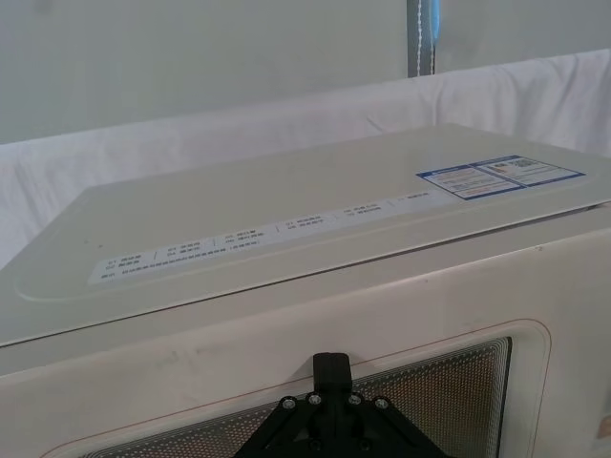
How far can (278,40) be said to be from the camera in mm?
666

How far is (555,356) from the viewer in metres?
0.21

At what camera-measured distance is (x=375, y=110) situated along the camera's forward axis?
19.24 inches

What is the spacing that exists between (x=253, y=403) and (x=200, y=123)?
372 mm

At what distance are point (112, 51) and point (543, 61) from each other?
67.5 centimetres

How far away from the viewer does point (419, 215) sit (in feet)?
0.75

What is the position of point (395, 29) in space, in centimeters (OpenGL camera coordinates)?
(15.9, 36.7, -68.4)

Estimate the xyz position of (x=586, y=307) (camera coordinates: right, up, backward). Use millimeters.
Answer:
(150, -42, -201)

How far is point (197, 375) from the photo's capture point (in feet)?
0.56

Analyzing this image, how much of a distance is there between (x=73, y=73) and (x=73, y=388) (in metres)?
0.65

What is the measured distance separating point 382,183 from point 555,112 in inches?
16.25

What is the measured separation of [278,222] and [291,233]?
22mm

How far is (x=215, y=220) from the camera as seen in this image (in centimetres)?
26.2

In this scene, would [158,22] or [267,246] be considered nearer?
[267,246]

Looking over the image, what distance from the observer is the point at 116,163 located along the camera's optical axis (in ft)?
1.50

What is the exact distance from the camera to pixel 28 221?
46.3cm

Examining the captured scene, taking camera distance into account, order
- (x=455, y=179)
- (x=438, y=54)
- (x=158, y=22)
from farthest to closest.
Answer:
(x=438, y=54) → (x=158, y=22) → (x=455, y=179)

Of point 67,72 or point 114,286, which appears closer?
point 114,286

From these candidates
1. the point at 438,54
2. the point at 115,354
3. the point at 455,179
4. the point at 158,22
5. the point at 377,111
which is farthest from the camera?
the point at 438,54

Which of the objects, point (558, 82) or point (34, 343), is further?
point (558, 82)

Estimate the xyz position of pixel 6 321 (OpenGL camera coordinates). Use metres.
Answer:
(-0.144, -0.044, -0.179)

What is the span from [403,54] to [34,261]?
0.68m

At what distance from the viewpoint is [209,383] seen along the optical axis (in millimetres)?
172
